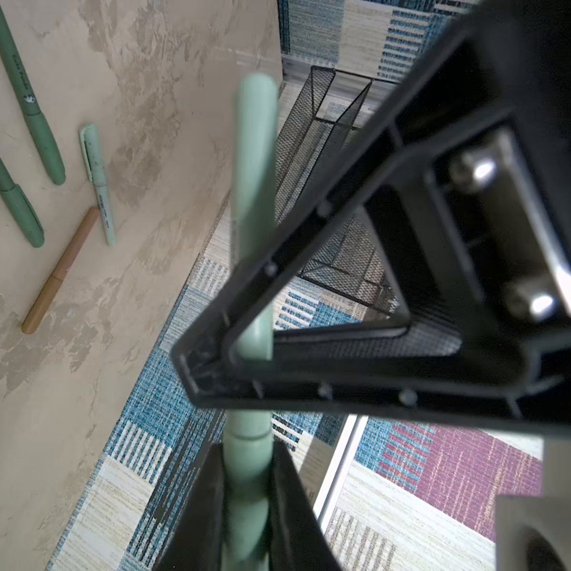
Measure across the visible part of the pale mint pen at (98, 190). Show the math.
Physical size ≈ 13.0 cm
Edges: (87, 125), (108, 244)
Apparent size = √((108 - 87)² + (244 - 125)²) = 121 px
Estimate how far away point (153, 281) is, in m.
0.522
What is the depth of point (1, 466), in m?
0.371
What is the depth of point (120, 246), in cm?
41.6
